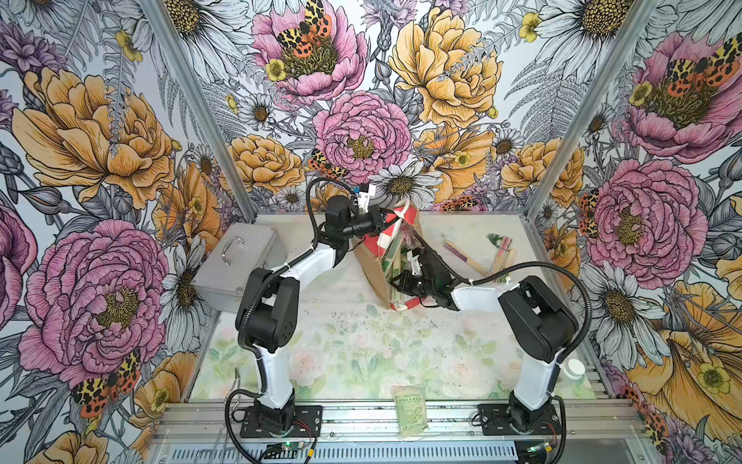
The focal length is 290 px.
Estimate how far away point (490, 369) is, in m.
0.843
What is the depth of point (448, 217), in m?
1.278
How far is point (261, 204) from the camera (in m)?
1.243
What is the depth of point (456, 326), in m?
0.929
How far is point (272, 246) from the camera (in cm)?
96.2
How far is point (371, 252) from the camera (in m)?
0.845
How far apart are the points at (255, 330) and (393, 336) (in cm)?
48.2
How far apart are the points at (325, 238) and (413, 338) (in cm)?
41.8
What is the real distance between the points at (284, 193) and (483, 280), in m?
0.870
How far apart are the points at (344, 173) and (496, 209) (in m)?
0.673
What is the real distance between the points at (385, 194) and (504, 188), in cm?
48.2
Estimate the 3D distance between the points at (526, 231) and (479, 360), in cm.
60.1
